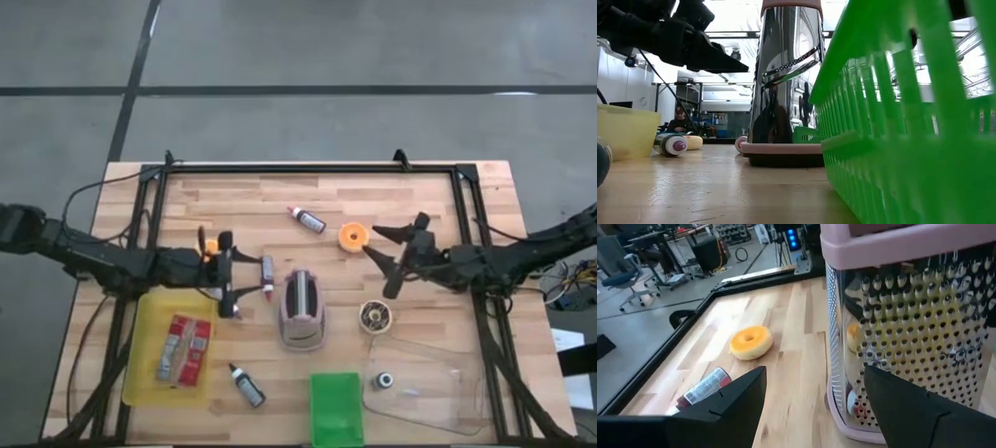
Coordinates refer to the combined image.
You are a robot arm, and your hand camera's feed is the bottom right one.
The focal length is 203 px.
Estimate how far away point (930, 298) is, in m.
0.13
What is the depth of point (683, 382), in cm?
37.2
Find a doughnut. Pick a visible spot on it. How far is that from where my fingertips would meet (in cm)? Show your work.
Where the fingertips would meet: at (817, 373), depth ~ 11.0 cm
Doughnut: at (751, 342), depth ~ 37.3 cm
Forward = object depth - fingertip depth = 37.3 - 11.0 = 26.3 cm
Right of the fingertips ~ -9.7 cm
Down from the fingertips ~ -1.0 cm
Straight-line distance = sqrt(forward**2 + right**2 + down**2) = sqrt(26.3**2 + (-9.7)**2 + (-1.0)**2) = 28.0 cm
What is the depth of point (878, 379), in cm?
9.0
